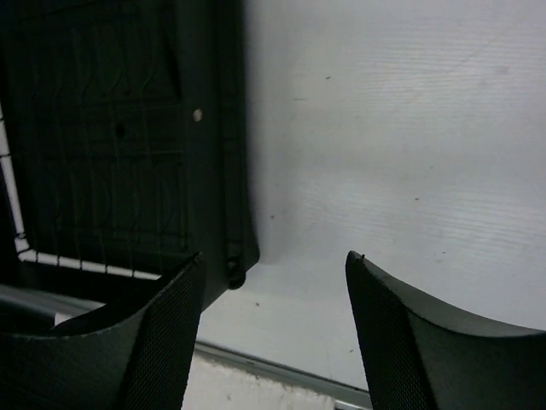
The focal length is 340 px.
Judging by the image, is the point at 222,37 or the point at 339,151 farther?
the point at 339,151

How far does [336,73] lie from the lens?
0.27 m

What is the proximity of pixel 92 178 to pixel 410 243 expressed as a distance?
332 mm

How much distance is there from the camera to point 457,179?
25.9 centimetres

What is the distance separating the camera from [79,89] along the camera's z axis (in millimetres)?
344

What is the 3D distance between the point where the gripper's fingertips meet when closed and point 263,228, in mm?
183

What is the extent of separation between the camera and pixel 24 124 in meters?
0.38

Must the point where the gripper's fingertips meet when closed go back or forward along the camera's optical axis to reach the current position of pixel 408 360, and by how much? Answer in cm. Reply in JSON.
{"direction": "back", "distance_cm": 7.0}

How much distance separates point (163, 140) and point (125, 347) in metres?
0.28

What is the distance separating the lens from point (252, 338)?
369 mm

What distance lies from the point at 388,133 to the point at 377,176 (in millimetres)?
36

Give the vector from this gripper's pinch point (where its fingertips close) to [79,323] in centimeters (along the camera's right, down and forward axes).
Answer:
(-4.5, 0.8, -7.3)

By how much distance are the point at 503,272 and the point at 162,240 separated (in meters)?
0.31

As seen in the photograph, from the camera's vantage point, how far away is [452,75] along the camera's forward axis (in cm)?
24.4

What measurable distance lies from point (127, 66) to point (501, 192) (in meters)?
0.34

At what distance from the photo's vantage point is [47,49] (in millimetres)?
344

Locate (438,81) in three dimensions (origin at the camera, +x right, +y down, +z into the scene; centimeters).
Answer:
(11.8, -9.6, 24.9)

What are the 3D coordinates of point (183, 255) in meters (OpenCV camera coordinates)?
(-0.096, 0.045, 0.335)

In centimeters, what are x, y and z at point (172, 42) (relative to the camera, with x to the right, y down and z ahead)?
(-6.6, -10.4, 20.6)

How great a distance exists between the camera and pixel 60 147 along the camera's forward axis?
37.0 centimetres

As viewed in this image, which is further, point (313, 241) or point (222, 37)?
point (313, 241)

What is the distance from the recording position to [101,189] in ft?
1.19

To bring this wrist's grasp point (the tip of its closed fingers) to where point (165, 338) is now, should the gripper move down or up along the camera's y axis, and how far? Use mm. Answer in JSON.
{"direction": "down", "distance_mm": 19}

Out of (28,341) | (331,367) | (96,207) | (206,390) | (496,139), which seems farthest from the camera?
(206,390)

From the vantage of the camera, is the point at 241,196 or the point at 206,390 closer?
the point at 241,196

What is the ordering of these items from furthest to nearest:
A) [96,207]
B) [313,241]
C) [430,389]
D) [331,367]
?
1. [96,207]
2. [331,367]
3. [313,241]
4. [430,389]

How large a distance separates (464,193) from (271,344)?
242 millimetres
